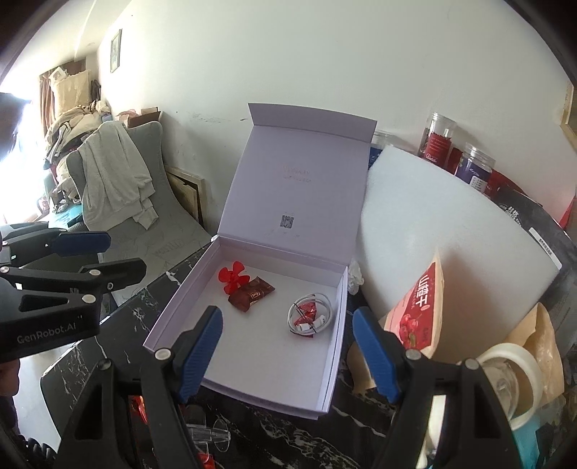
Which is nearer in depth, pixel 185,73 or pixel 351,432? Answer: pixel 351,432
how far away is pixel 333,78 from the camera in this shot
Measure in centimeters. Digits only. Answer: 38.2
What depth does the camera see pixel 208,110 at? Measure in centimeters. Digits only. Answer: 64.7
